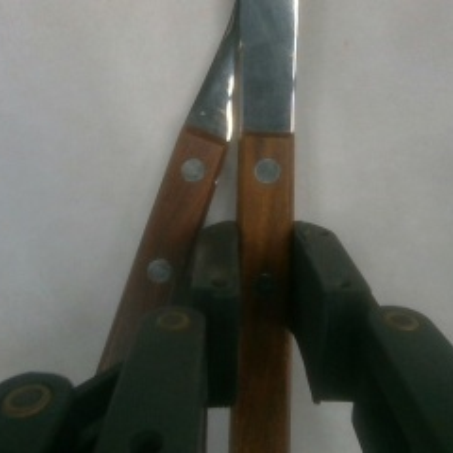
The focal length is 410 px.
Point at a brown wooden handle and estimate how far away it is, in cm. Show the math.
Position in the image: (185, 193)
Edge pixels: (140, 246), (185, 262)
Apparent span = sqrt((185 - 140)**2 + (262 - 246)**2) = 48 px
Actual span ~ 1.1 cm
Distance from the camera = focal length * actual span / apparent span = 410 * 1.1 / 48 = 9.4 cm
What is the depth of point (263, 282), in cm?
8.7
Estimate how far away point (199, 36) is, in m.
0.113
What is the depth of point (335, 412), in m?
0.118
